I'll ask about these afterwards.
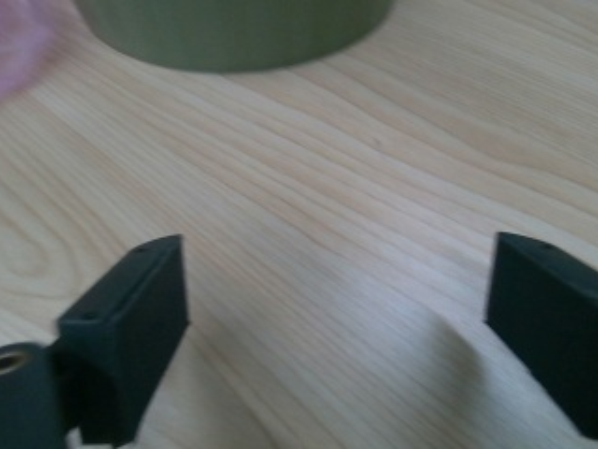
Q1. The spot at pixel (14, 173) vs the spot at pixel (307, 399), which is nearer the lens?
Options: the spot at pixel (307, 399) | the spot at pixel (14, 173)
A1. the spot at pixel (307, 399)

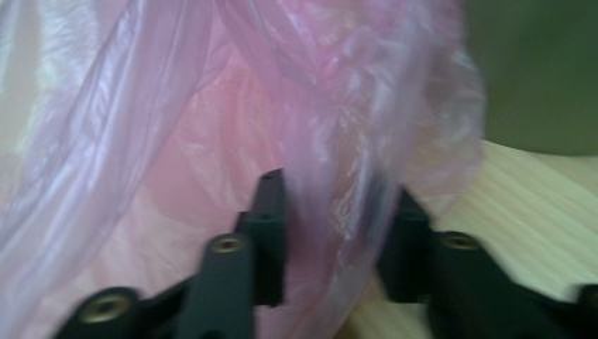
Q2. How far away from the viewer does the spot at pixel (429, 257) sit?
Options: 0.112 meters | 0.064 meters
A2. 0.064 meters

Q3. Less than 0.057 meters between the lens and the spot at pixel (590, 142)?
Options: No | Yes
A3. No

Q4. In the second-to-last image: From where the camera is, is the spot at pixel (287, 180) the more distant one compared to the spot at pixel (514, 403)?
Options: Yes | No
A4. Yes

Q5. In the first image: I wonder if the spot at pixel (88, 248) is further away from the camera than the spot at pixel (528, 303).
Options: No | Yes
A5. Yes

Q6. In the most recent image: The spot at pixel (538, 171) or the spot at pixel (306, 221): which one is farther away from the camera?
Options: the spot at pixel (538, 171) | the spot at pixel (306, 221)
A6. the spot at pixel (538, 171)

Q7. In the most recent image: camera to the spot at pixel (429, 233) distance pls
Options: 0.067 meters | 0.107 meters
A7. 0.067 meters

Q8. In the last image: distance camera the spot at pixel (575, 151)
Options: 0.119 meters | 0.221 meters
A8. 0.119 meters

